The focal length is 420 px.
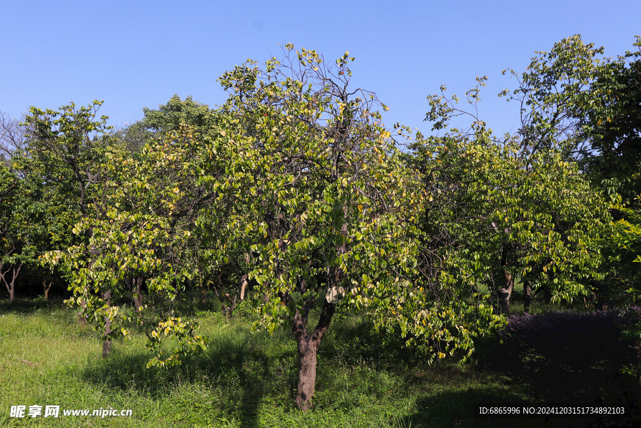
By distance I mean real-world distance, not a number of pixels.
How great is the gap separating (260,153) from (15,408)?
715cm

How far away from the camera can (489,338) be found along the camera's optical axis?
41.9 ft

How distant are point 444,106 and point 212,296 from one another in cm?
1850

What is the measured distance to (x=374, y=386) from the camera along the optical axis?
10.7 meters

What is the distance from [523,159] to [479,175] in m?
2.15

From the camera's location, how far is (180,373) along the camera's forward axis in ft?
35.9

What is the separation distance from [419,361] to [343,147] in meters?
7.74

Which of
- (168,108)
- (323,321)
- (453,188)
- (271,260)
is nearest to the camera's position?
(271,260)

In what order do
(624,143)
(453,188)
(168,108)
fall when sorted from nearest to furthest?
(453,188), (624,143), (168,108)

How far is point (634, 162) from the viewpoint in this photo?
16.2 m

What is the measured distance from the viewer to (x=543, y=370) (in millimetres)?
10789

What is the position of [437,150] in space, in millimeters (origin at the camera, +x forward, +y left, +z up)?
(11500, -3235, 1760)

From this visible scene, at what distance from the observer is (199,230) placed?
7.62 meters

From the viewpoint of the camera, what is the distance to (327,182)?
7.70m

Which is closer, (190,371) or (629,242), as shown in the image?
(629,242)

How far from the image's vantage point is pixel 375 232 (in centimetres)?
653

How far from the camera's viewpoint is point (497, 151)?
10773 mm

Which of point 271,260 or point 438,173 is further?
point 438,173

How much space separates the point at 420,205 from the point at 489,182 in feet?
7.63

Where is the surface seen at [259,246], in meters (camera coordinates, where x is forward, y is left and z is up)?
(6.21, 0.91, -0.48)

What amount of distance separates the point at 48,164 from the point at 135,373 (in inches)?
301

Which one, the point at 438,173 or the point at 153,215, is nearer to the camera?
the point at 153,215

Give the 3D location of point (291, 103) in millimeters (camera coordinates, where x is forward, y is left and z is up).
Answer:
(8008, 559, 2126)
